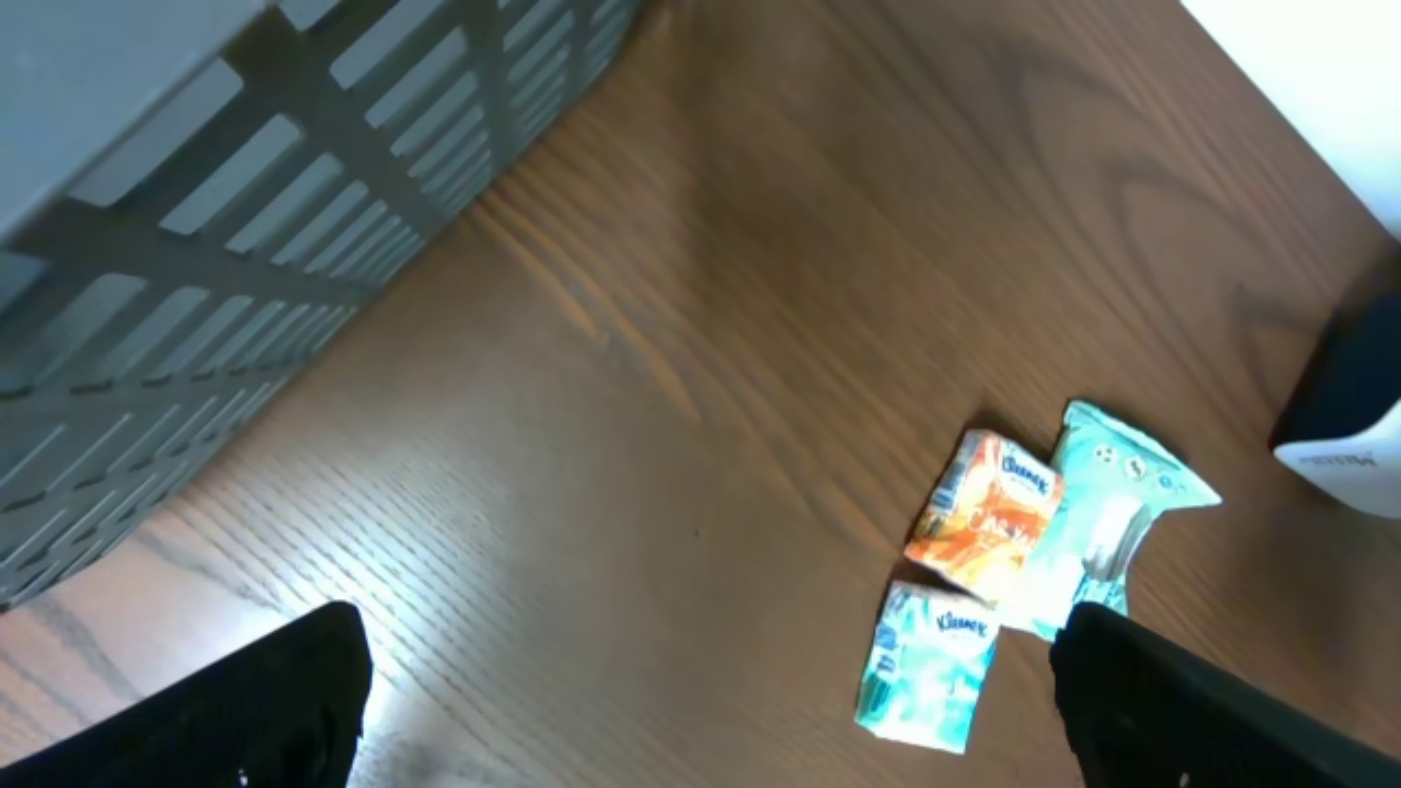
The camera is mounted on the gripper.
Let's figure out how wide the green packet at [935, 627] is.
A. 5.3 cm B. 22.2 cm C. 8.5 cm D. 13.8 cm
A
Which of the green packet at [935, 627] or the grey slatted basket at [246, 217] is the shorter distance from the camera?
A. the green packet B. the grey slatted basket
B
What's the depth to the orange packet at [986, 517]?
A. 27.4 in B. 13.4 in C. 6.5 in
B
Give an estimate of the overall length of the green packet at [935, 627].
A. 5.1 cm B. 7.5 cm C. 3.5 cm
B
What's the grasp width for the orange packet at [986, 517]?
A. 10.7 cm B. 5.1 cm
B
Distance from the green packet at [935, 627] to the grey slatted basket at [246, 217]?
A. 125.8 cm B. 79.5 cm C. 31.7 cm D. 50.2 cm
C
